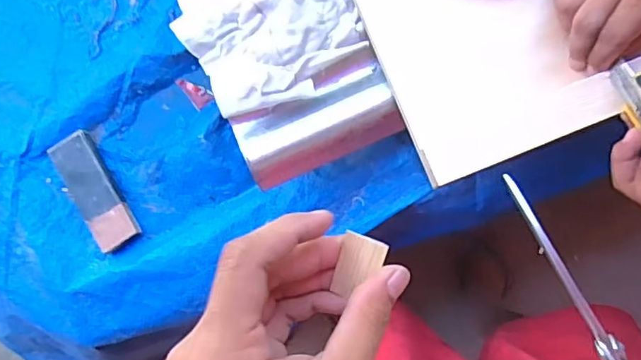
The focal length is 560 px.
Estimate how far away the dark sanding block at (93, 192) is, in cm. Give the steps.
Opposite edges: (65, 138), (123, 245)
True size ≈ 15.3 cm
Apparent size = sqrt((123 - 65)^2 + (245 - 138)^2) = 122 px
Depth = focal length * true size / apparent size = 560 * 15.3 / 122 = 70.2 cm
